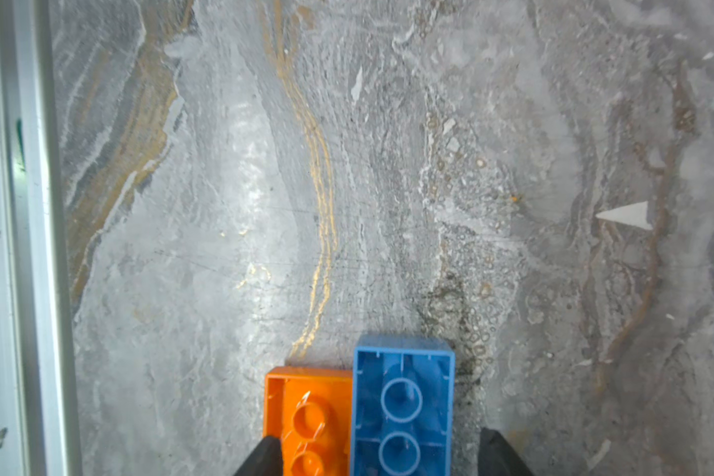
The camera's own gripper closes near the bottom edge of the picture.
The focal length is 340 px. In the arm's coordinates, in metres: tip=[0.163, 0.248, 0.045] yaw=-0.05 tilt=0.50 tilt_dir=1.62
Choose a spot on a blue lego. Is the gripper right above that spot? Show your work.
Blue lego: at (403, 368)
Spot straight below the gripper: (373, 428)
Gap right in the picture ≈ 0.009 m
Gap up in the picture ≈ 0.018 m
Picture right, in the arm's axes = (cos(yaw), sin(yaw)) = (cos(-0.05), sin(-0.05)) = (0.999, -0.050)
Picture up, in the arm's axes = (-sin(yaw), cos(yaw)) = (0.050, 0.999)
Move = gap right × picture right + gap up × picture up = 0.009 × (0.999, -0.050) + 0.018 × (0.050, 0.999) = (0.010, 0.018) m
Goal = tip + move = (0.163, 0.248) + (0.010, 0.018) = (0.173, 0.266) m
Length of the move = √(0.010² + 0.018²) = 0.021 m
Lined up (within 0.02 m)? 0.021 ≥ 0.02, so no
